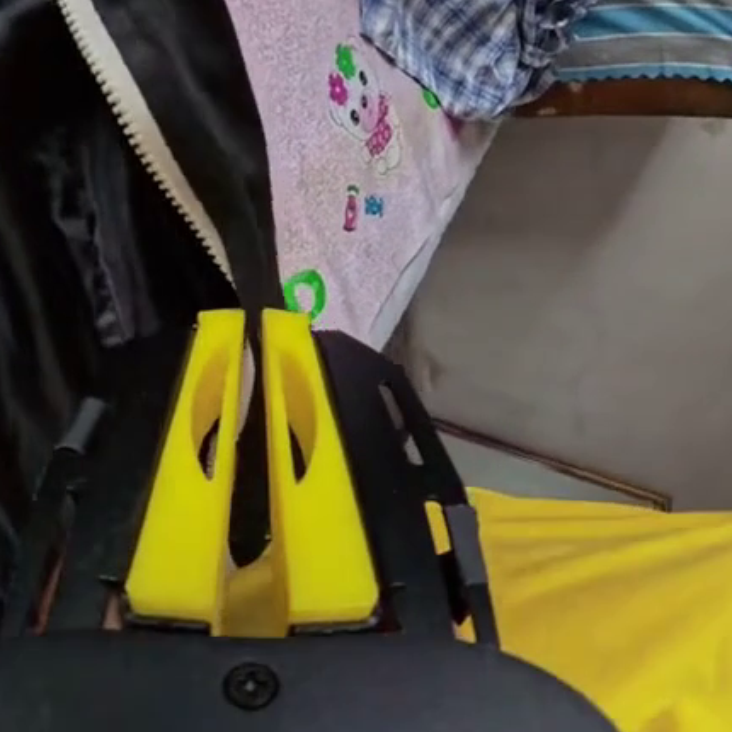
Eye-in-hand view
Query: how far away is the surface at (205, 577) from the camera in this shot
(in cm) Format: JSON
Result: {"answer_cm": 6.4}
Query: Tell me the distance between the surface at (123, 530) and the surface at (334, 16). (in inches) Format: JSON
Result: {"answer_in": 16.3}
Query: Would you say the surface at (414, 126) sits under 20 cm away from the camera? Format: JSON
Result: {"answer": false}
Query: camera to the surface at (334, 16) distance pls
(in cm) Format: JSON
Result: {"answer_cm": 33.4}
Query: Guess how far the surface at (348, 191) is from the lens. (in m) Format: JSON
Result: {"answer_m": 0.375}
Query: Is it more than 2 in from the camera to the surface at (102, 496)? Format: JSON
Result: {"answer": true}
